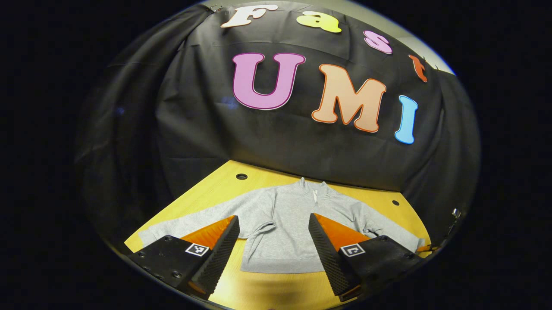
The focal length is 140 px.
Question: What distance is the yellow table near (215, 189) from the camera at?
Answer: 481 millimetres

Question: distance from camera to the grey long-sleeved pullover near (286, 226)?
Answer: 370 millimetres

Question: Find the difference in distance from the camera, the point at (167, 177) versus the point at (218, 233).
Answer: 521 millimetres

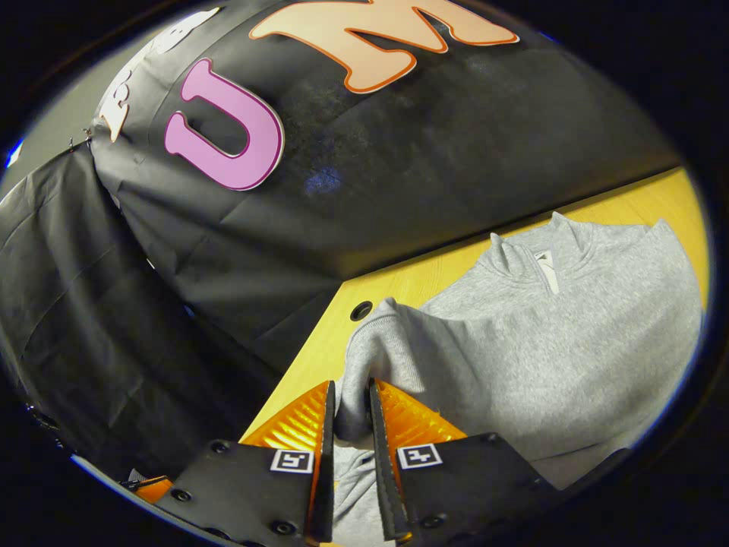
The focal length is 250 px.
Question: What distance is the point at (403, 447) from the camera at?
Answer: 71 millimetres

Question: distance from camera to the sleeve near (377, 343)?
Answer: 142 millimetres

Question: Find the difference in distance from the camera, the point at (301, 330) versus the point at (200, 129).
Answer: 320 millimetres

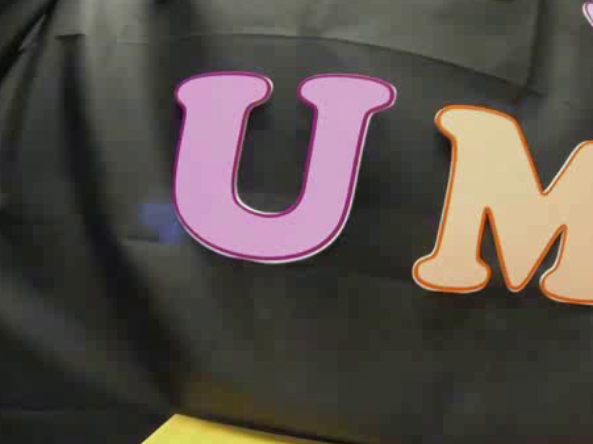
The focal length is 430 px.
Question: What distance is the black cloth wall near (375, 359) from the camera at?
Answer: 557 millimetres

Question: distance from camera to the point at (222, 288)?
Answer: 603 millimetres

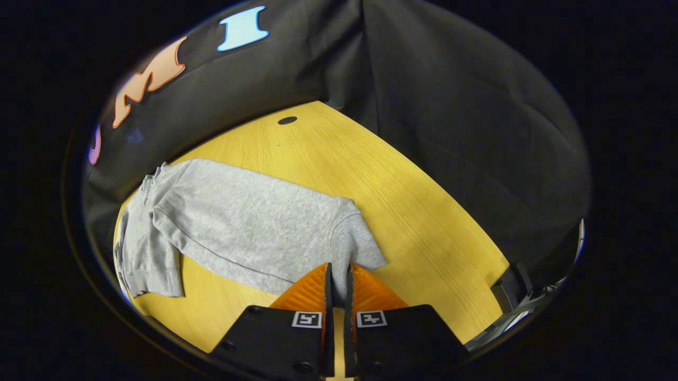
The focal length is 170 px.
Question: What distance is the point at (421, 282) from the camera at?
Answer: 132 millimetres

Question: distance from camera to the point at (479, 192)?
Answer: 452 millimetres

